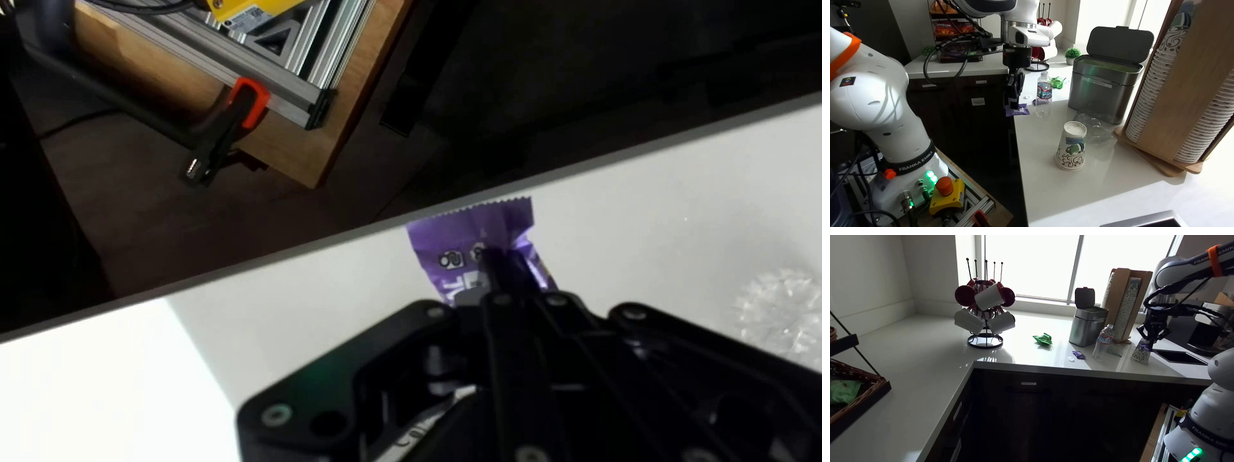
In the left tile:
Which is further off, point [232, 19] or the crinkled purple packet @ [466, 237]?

Probably point [232, 19].

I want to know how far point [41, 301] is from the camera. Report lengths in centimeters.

Roughly 131.0cm.

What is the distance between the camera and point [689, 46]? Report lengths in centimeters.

About 106.2cm from the camera.

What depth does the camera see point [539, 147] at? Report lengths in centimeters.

Point [539, 147] sits about 117.4cm away.

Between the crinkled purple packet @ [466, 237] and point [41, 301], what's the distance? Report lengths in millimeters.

They're about 1565mm apart.

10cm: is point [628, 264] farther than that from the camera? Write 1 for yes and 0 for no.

1

